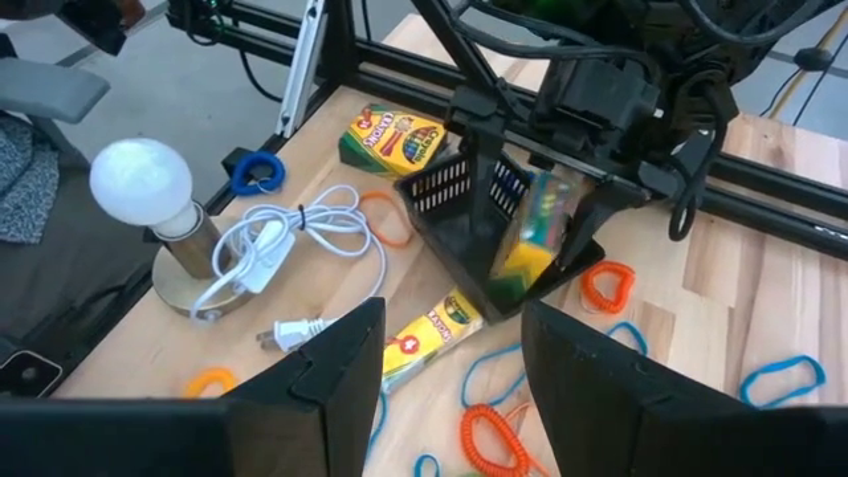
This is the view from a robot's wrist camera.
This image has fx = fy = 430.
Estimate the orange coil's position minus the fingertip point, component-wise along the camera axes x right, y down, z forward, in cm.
(4.2, 12.3, 21.0)
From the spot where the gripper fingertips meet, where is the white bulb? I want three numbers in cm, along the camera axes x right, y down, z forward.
(-18.8, -5.8, 15.9)
